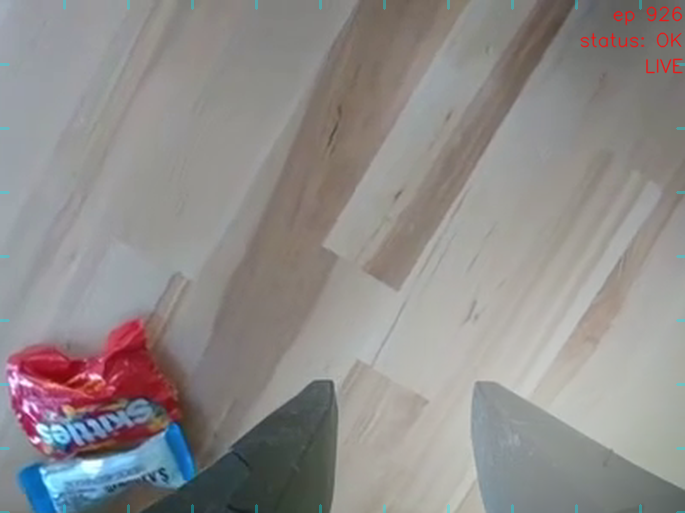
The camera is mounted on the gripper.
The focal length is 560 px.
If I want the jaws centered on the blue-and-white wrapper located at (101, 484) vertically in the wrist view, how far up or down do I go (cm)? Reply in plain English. A correction of 11.3 cm down.
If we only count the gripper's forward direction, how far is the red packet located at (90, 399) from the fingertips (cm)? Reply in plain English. About 13.0 cm, forward only.
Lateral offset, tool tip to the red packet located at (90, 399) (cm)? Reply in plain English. That's 13.5 cm left.
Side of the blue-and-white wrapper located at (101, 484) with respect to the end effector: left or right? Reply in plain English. Left, judging by the image.
